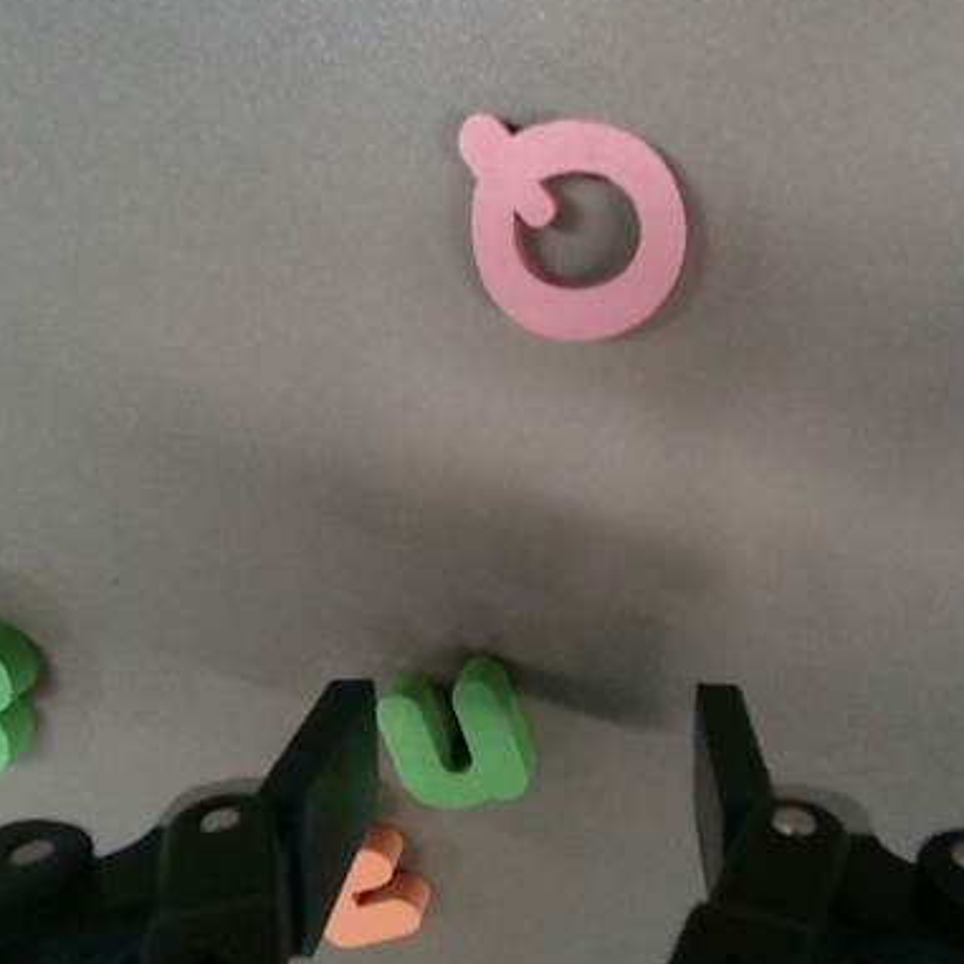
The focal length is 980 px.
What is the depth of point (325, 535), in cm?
17.2
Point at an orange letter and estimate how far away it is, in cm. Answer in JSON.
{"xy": [378, 899], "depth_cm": 18.3}
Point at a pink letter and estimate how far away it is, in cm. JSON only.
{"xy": [575, 228], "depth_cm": 15.2}
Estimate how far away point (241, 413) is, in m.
0.167
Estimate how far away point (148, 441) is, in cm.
17.0
